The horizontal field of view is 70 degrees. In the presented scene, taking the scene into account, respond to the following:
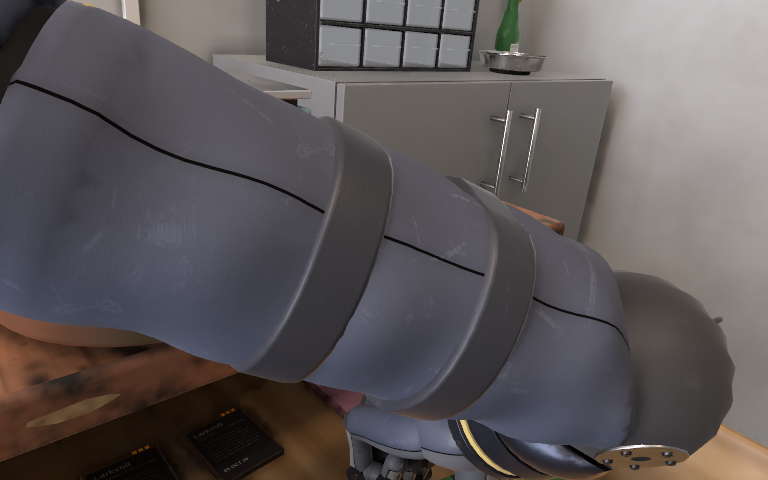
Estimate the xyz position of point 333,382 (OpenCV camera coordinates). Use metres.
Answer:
(-0.013, 0.037, 0.142)

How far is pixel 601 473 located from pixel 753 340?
4.312ft

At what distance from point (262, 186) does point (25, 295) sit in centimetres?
5.1

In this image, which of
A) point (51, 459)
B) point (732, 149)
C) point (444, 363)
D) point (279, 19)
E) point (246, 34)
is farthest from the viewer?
point (732, 149)

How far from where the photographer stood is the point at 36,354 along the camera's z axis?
0.227 m

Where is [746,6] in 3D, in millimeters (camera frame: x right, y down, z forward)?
(762, -491, 1152)

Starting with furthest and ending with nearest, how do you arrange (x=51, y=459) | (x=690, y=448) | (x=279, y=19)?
(x=279, y=19), (x=51, y=459), (x=690, y=448)

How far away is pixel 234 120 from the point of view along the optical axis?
0.384 ft

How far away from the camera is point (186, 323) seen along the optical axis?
0.393 feet

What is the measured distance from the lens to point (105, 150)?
0.333ft

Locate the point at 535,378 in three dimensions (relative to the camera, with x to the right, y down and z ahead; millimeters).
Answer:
(42, 38, 152)

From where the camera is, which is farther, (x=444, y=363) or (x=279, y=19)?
(x=279, y=19)

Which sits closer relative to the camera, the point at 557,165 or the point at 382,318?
the point at 382,318

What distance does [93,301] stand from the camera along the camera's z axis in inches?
4.40

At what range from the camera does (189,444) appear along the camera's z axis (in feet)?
1.360

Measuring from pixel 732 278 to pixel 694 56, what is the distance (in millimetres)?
517

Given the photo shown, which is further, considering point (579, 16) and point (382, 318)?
point (579, 16)

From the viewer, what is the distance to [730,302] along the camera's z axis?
1285 millimetres

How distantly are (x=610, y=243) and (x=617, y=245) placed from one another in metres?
0.020

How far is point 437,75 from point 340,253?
96.1 cm

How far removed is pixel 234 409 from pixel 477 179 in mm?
732

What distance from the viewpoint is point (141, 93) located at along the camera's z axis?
108 millimetres

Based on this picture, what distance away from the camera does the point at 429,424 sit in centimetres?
27.7
